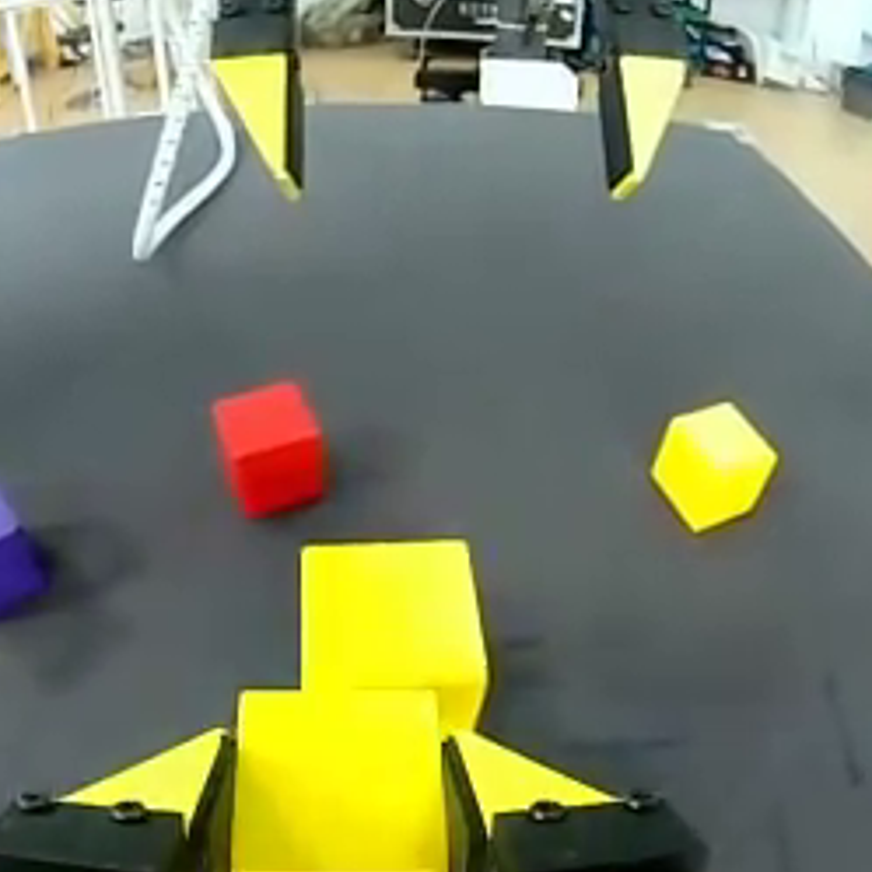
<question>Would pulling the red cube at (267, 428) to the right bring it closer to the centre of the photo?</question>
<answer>yes</answer>
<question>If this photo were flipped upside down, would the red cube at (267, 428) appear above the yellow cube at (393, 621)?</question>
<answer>no</answer>
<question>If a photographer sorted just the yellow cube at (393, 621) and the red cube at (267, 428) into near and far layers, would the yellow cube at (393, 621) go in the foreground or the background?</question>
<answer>the foreground</answer>
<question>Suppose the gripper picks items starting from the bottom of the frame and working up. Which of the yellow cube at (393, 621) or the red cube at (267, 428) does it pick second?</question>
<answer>the red cube</answer>
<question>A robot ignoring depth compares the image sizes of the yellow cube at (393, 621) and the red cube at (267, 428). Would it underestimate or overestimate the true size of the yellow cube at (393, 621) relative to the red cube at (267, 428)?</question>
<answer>overestimate</answer>
